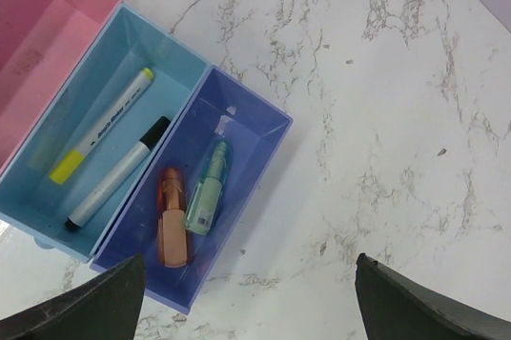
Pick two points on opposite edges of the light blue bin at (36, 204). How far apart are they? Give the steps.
Physical span ≈ 16.6 cm
Edges: (32, 235), (171, 37)
Span in pixels = √((171 − 32)² + (235 − 37)²) = 242 px
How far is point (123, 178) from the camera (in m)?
0.316
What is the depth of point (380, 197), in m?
0.385
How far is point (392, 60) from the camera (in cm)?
39.2
